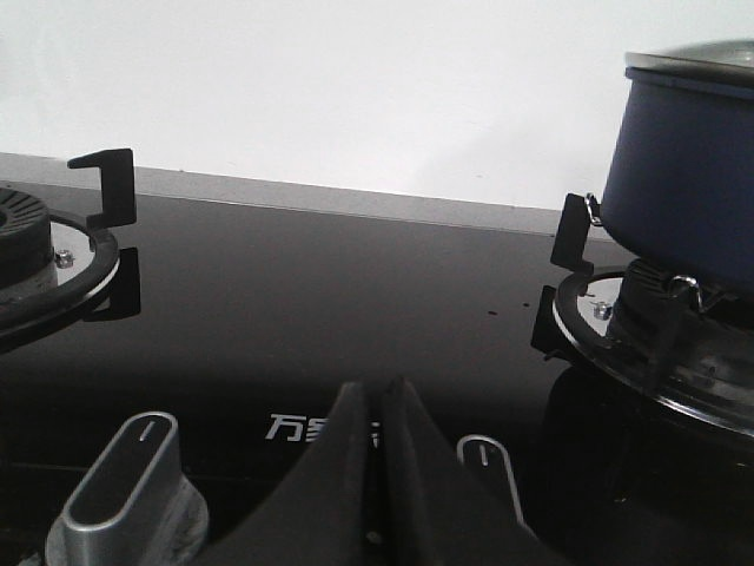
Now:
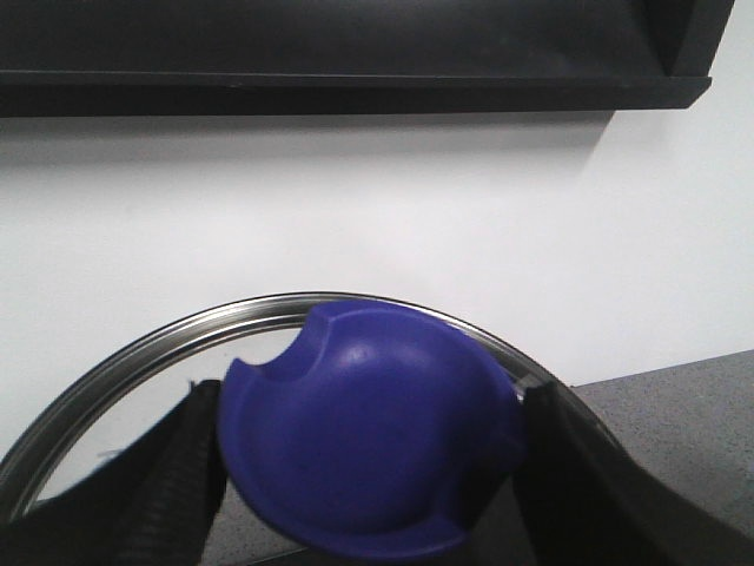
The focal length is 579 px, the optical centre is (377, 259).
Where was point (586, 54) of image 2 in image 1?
out of view
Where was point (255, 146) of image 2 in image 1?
out of view
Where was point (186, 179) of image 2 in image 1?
out of view
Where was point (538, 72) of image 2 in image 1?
out of view
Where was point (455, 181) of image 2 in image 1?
out of view
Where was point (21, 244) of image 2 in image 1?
out of view
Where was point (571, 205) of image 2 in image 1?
out of view
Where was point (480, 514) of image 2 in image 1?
on the gripper
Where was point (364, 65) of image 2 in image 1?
out of view
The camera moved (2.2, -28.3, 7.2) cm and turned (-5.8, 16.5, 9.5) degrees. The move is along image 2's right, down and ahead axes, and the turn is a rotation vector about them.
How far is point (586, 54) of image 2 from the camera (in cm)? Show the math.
In image 1: out of view, so can't triangulate
Depth by eye ≈ 37.1 cm
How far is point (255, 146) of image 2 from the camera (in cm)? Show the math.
In image 1: out of view, so can't triangulate
Depth by eye ≈ 37.8 cm
